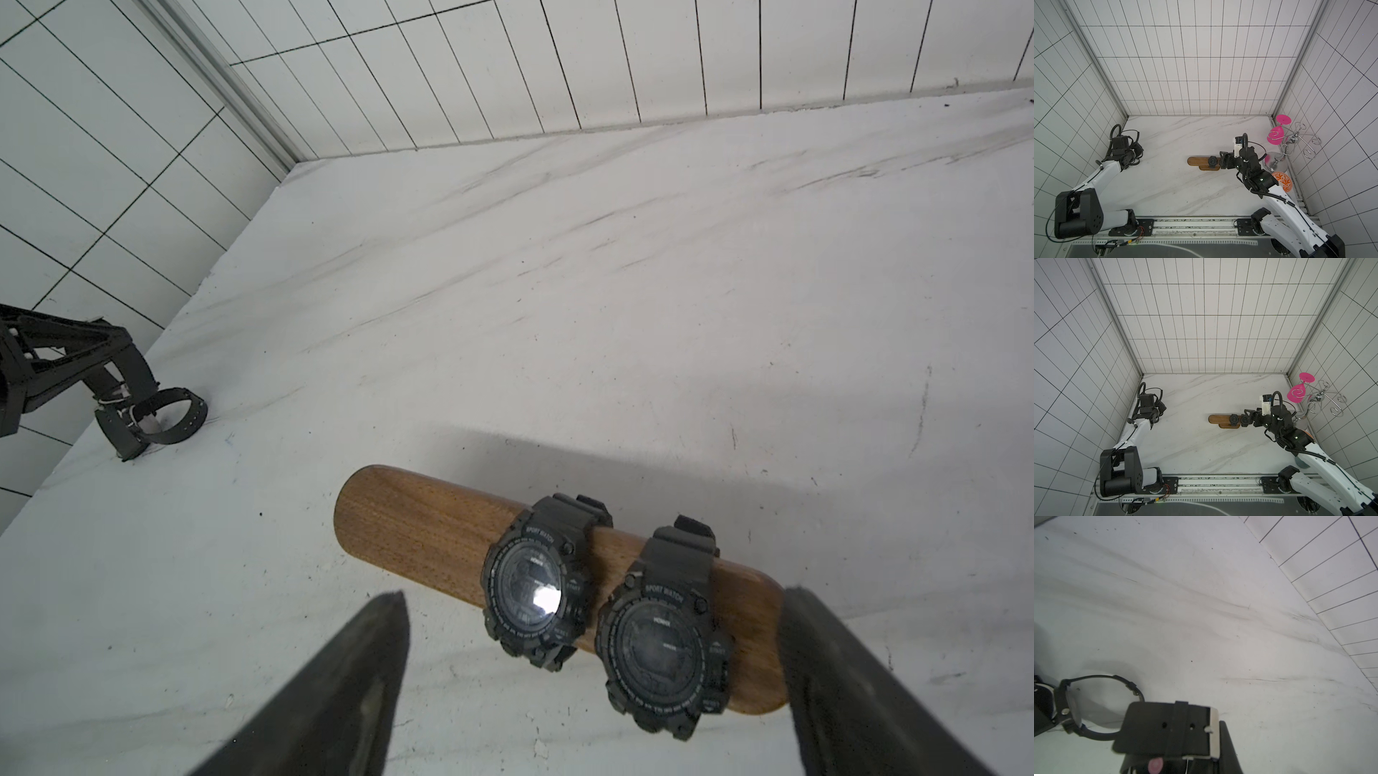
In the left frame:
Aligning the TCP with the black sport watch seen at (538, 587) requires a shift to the left.
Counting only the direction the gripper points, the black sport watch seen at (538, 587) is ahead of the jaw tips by 84 mm.
